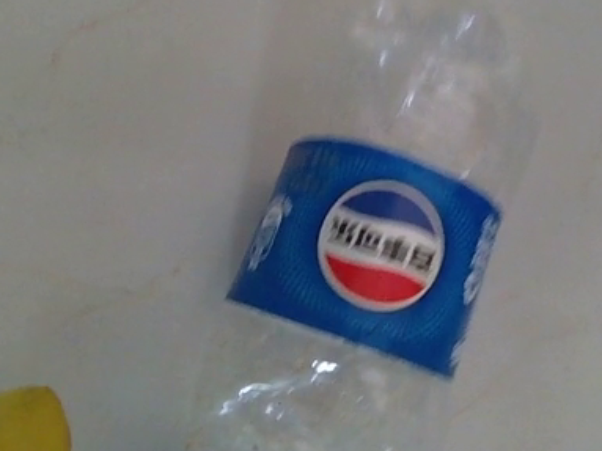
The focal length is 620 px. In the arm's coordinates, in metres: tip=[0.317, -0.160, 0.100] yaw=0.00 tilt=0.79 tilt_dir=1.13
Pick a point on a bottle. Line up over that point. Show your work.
Bottle: at (329, 368)
Where the gripper would land: (317, 403)
Error right in the image ≈ 0.002 m
Error up in the image ≈ 0.007 m
Image right, in the arm's axes = (cos(yaw), sin(yaw)) = (cos(0.00), sin(0.00)) = (1.000, 0.000)
Image up, in the arm's axes = (-sin(yaw), cos(yaw)) = (0.000, 1.000)
Move = error right × image right + error up × image up = 0.002 × (1.000, 0.000) + 0.007 × (0.000, 1.000) = (0.002, 0.007) m
New position = tip + move = (0.317, -0.160) + (0.002, 0.007) = (0.319, -0.153) m
Distance to move = √(0.002² + 0.007²) = 0.007 m
Lined up already (within 0.02 m)? 0.007 < 0.02, so yes
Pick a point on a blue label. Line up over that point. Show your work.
Blue label: at (371, 244)
Where the gripper would land: (317, 403)
Error right in the image ≈ 0.010 m
Error up in the image ≈ 0.031 m
Image right, in the arm's axes = (cos(yaw), sin(yaw)) = (cos(0.00), sin(0.00)) = (1.000, 0.000)
Image up, in the arm's axes = (-sin(yaw), cos(yaw)) = (0.000, 1.000)
Move = error right × image right + error up × image up = 0.010 × (1.000, 0.000) + 0.031 × (0.000, 1.000) = (0.010, 0.031) m
New position = tip + move = (0.317, -0.160) + (0.010, 0.031) = (0.327, -0.129) m
Distance to move = √(0.010² + 0.031²) = 0.033 m
Lined up already (within 0.02 m)? 0.033 ≥ 0.02, so no
